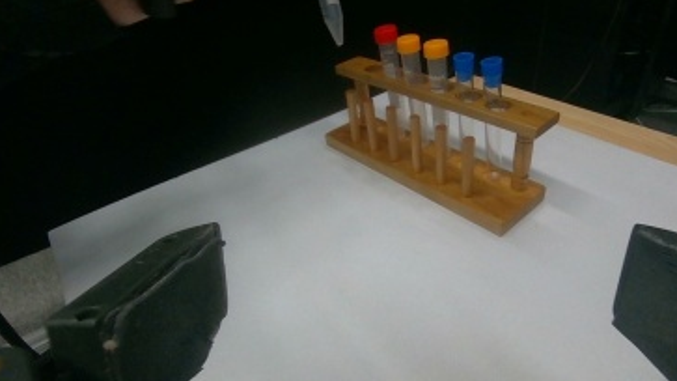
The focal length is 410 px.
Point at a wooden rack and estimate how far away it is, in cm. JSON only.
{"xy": [442, 172], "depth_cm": 36.3}
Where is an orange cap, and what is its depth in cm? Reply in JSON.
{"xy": [409, 40], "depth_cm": 36.0}
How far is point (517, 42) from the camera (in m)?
1.438
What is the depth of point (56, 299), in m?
1.179
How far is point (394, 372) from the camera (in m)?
0.250
